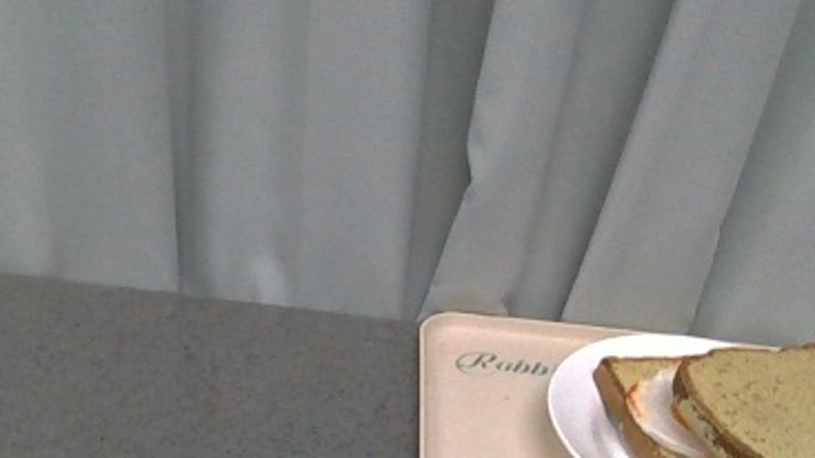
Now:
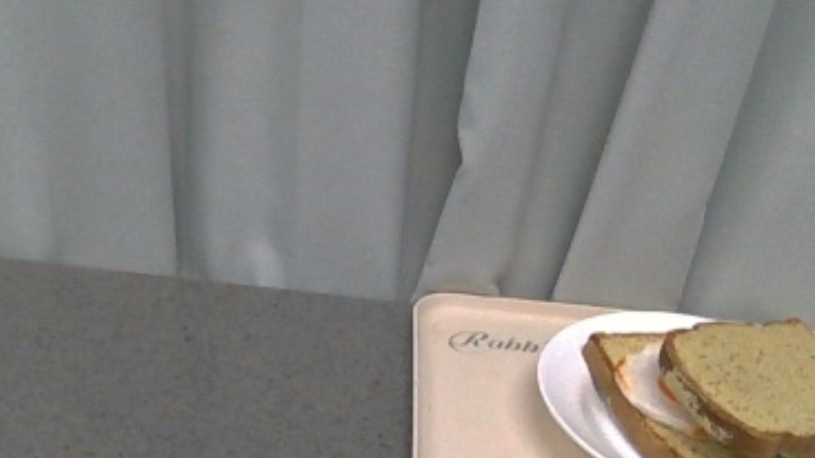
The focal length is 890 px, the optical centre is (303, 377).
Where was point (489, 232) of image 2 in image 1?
[498, 251]
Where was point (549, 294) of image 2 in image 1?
[559, 315]
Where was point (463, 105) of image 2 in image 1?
[472, 122]
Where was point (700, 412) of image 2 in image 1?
[715, 442]
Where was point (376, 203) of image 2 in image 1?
[383, 220]
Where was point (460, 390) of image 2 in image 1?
[468, 414]
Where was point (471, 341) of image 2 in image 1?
[479, 362]
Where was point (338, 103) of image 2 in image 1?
[345, 119]
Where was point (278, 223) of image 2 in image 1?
[283, 239]
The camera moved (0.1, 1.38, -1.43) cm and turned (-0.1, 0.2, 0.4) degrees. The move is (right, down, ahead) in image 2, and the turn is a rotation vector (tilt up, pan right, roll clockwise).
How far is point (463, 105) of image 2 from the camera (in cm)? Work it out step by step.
Same point in image 1: (472, 122)
Lens distortion: small
With the camera's turn undone = (472, 122) rotated by (0.1, -0.2, -0.4) degrees = (467, 119)
Disparity in y = 119 - 105 = 14 px
Pixels from centre = 119 - 377 = -258 px
Depth = (focal length * move down - pixels from centre * move ahead) / disparity = (890 * 1.38 - (-258) * (-1.43)) / 14 = (1228.2 - 368.94) / 14 = 859.26 / 14 = 61.4 cm
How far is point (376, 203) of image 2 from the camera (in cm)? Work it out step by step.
Same point in image 1: (383, 220)
Lens distortion: small
With the camera's turn undone = (383, 220) rotated by (0.1, -0.2, -0.4) degrees = (379, 218)
Disparity in y = 218 - 203 = 15 px
Pixels from centre = 218 - 377 = -159 px
Depth = (focal length * move down - pixels from centre * move ahead) / disparity = (890 * 1.38 - (-159) * (-1.43)) / 15 = (1228.2 - 227.37) / 15 = 1000.83 / 15 = 66.7 cm
